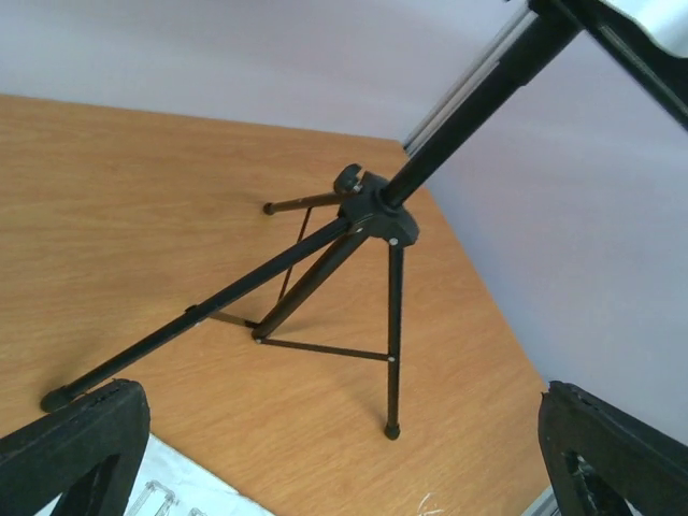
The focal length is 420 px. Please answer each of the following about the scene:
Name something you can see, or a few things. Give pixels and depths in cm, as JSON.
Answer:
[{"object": "tripod", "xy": [370, 210], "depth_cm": 30.6}]

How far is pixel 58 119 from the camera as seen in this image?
0.521 m

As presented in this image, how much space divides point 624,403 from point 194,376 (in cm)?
68.7

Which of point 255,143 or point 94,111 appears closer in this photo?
point 94,111

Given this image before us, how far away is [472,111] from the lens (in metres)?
0.249

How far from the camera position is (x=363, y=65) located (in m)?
0.707

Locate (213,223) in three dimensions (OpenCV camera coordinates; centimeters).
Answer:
(-17.0, -4.2, 56.1)

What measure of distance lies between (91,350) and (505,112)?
2.559 ft

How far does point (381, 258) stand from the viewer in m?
0.702

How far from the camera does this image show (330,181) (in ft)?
2.436

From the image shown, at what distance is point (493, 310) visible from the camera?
79.1 cm

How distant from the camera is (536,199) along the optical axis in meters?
0.774

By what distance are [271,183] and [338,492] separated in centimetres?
43.7

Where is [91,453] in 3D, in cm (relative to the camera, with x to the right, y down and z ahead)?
(-4.5, 3.6, 7.5)

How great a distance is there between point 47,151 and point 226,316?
28.6cm

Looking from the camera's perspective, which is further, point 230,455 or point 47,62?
point 47,62

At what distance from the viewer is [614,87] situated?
2.192 feet

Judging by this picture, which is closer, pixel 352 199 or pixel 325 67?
pixel 352 199
